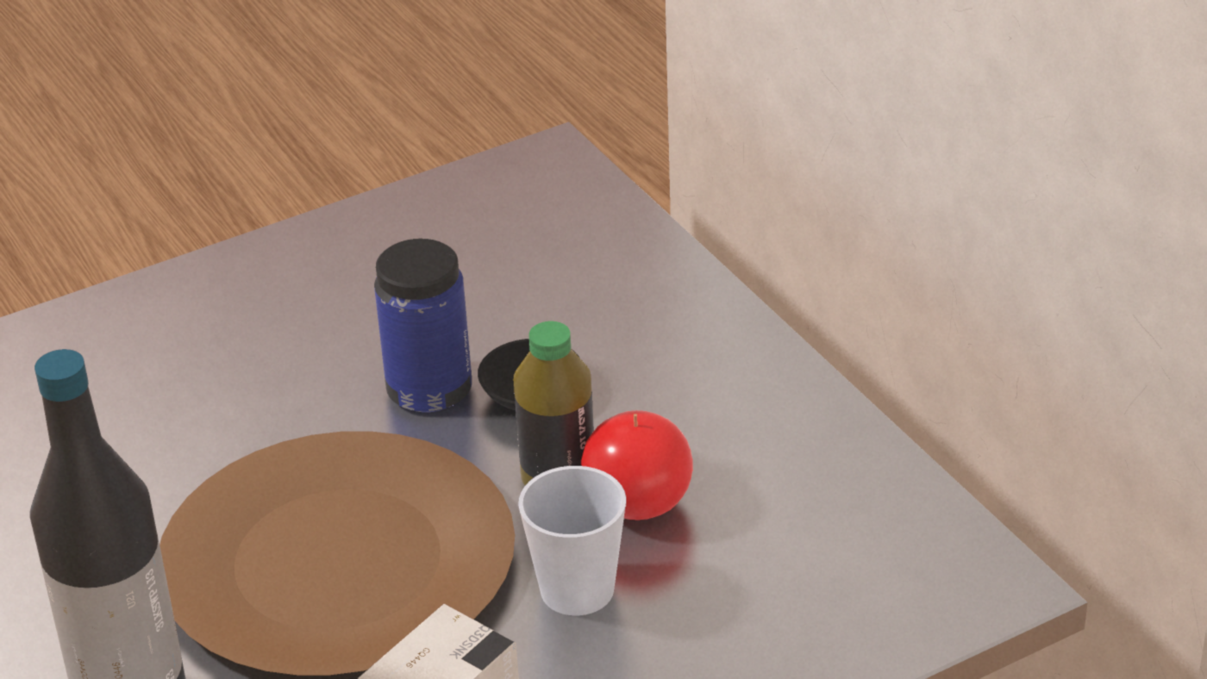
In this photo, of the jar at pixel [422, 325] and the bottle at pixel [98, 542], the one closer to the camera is the bottle.
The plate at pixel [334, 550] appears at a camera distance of 1.82 meters.
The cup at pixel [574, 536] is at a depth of 1.70 meters.
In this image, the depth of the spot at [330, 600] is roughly 1.78 meters.
